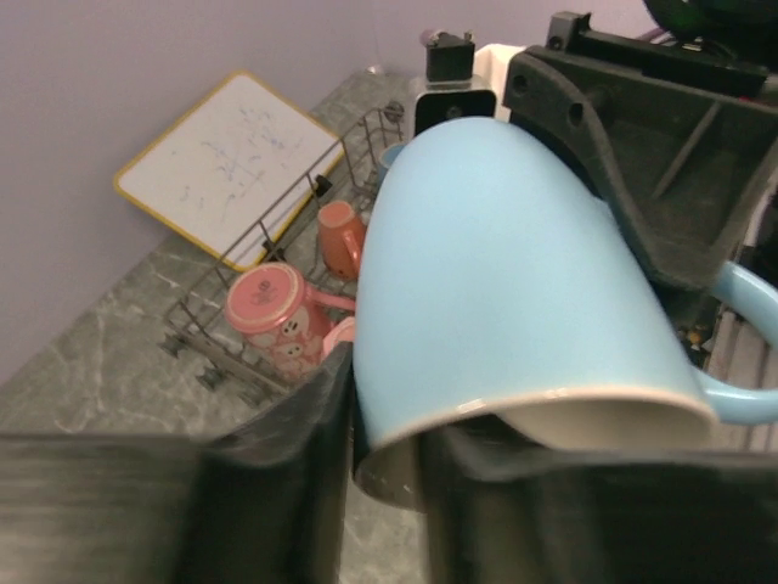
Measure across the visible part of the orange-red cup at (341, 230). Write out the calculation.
True size ≈ 9.9 cm
Opposite edges: (340, 201), (345, 278)
Apparent size = √((345 - 340)² + (278 - 201)²) = 77 px
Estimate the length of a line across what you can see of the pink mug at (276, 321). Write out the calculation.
True size ≈ 8.3 cm
Opposite edges: (258, 350), (304, 280)
Apparent size = √((304 - 258)² + (350 - 280)²) = 84 px
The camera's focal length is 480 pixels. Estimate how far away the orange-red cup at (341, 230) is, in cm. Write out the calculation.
Depth = focal length × true size / apparent size = 480 × 9.9 / 77 = 61.7 cm
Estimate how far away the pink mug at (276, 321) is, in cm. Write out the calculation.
Depth = focal length × true size / apparent size = 480 × 8.3 / 84 = 47.4 cm
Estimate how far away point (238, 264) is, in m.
0.636
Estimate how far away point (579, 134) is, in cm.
16.7
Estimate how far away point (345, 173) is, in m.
0.776
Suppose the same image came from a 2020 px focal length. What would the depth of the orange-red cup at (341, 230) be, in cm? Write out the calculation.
Depth = focal length × true size / apparent size = 2020 × 9.9 / 77 = 259.7 cm
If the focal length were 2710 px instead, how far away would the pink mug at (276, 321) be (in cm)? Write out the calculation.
Depth = focal length × true size / apparent size = 2710 × 8.3 / 84 = 267.8 cm
